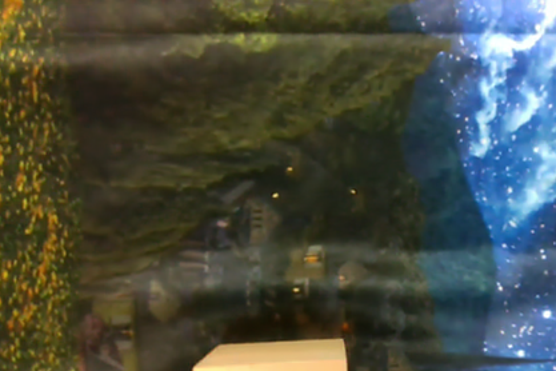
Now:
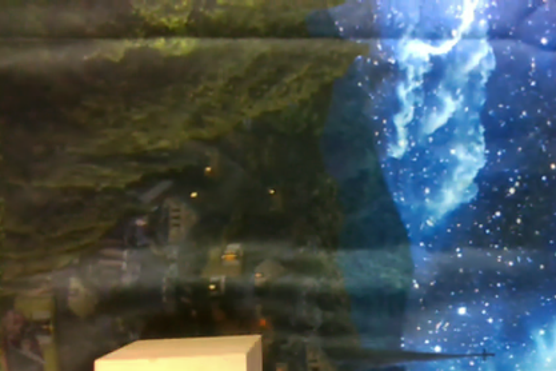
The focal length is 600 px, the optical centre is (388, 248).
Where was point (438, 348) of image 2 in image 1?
[521, 353]
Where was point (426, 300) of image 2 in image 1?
[510, 303]
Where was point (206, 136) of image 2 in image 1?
[287, 136]
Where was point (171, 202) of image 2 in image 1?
[252, 202]
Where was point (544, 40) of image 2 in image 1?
out of view
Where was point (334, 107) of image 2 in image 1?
[415, 105]
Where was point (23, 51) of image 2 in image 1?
[100, 47]
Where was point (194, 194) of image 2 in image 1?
[275, 194]
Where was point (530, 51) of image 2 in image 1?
out of view
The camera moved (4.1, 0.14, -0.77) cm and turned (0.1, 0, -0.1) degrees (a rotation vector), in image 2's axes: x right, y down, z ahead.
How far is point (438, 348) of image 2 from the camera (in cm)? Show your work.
In image 1: (521, 353)
Lens distortion: small
With the camera's turn undone = (521, 353) rotated by (-0.1, 0, 0.1) degrees = (521, 354)
Disparity in x = 521 - 438 = 83 px
Pixels from centre = 521 - 388 = 133 px
Depth = (focal length * move right - pixels from centre * move ahead) / disparity = (600 * 4.1 - 133 * (-0.77)) / 83 = (2460 - (-102.41)) / 83 = 2562.41 / 83 = 30.9 cm
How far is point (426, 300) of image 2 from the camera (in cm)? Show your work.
In image 1: (510, 303)
Lens distortion: small
With the camera's turn undone = (510, 303) rotated by (-0.1, 0, 0.1) degrees = (510, 304)
Disparity in x = 510 - 426 = 84 px
Pixels from centre = 510 - 388 = 122 px
Depth = (focal length * move right - pixels from centre * move ahead) / disparity = (600 * 4.1 - 122 * (-0.77)) / 84 = (2460 - (-93.94)) / 84 = 2553.94 / 84 = 30.4 cm
